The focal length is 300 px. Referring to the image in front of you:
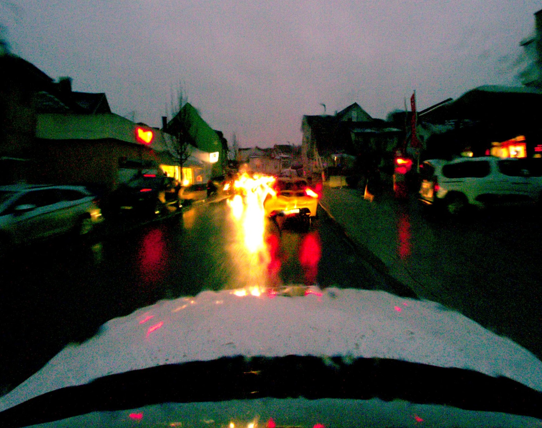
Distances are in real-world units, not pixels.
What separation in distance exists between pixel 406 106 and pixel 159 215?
19851 mm

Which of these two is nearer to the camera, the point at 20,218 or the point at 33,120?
the point at 20,218

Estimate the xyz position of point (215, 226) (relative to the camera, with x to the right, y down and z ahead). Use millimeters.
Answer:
(-1667, 338, 9393)

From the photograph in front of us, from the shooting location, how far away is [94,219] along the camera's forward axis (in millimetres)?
8957

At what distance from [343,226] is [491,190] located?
16.2 feet

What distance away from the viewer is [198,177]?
3217 cm

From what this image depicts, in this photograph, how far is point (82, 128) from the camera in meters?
16.1

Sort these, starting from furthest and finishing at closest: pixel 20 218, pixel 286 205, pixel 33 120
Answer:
pixel 33 120 > pixel 286 205 > pixel 20 218

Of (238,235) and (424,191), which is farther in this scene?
(424,191)

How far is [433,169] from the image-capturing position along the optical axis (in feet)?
30.6

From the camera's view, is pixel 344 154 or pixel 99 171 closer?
pixel 99 171

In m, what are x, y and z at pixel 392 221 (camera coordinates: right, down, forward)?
(3.50, 0.20, 8.59)

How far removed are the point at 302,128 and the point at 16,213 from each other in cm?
5830

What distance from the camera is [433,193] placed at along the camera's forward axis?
377 inches

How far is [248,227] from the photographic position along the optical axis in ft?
29.0

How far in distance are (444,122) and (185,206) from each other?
30.1 meters

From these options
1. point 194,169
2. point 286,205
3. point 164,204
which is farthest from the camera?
point 194,169

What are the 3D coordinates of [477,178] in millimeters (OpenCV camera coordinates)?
(6428, -1084, 9046)

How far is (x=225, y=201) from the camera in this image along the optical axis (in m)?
25.1

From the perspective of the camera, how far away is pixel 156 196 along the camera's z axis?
12.4m

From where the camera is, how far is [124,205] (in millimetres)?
11977

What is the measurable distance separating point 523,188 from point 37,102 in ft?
72.5

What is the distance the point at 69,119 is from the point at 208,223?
11.9m
